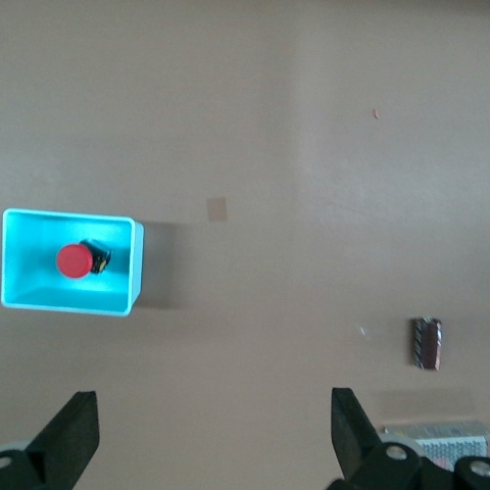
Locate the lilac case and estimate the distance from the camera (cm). Not in view
Give the pixel coordinates of a button. (72, 260)
Point to the box. (19, 291)
